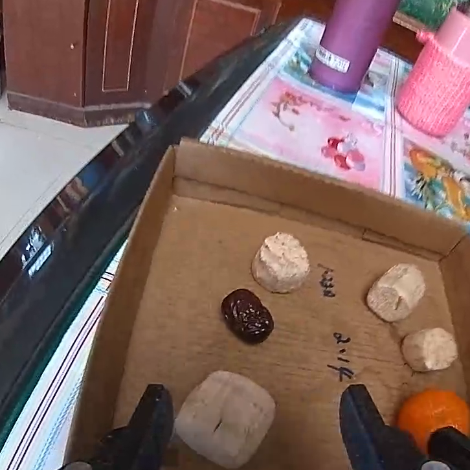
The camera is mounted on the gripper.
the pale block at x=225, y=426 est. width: 3.3 cm.
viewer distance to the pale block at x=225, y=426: 13.6 cm.
